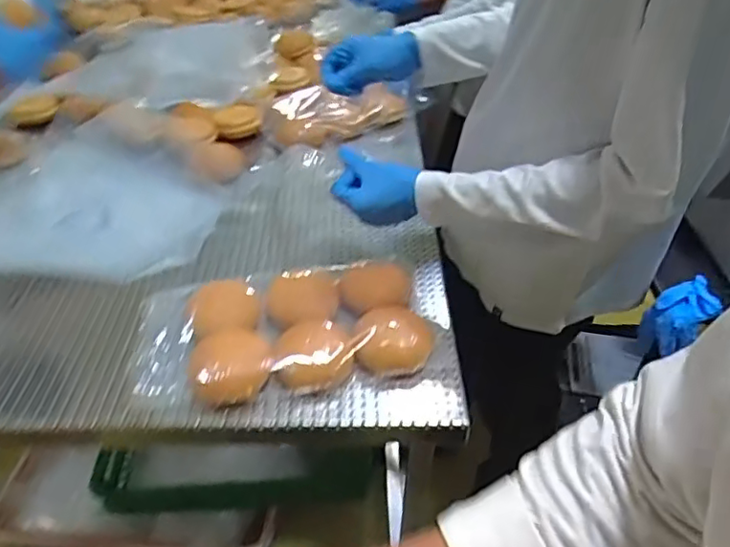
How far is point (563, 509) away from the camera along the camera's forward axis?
15.12 inches

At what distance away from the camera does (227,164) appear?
3.473 feet

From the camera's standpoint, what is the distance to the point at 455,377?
709 millimetres

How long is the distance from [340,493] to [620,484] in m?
1.027

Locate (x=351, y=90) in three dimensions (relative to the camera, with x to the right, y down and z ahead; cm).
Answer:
(-2.0, -27.2, 88.2)

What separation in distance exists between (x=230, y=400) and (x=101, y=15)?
133.7 cm

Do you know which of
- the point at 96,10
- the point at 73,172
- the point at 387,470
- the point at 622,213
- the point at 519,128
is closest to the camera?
the point at 622,213

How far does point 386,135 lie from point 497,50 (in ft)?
1.188

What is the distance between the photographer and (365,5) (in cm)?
154.6

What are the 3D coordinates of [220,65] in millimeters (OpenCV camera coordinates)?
(-332, -477, 1365)

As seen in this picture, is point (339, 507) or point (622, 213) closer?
point (622, 213)

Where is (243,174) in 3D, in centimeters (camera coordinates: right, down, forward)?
(-21.6, -17.6, 105.8)

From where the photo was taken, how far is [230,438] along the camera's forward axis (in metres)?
0.674

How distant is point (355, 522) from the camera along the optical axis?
133.0cm

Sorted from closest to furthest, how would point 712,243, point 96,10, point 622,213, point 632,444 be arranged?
point 632,444 < point 622,213 < point 712,243 < point 96,10

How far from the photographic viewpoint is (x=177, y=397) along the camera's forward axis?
655 mm

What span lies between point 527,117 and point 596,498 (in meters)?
0.427

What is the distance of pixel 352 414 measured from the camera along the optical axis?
0.674 metres

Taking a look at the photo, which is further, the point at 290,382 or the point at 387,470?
the point at 387,470

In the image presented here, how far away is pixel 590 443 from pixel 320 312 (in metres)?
0.442

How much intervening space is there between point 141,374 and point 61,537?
877mm

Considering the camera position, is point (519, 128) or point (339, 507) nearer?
point (519, 128)

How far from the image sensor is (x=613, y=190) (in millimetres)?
602
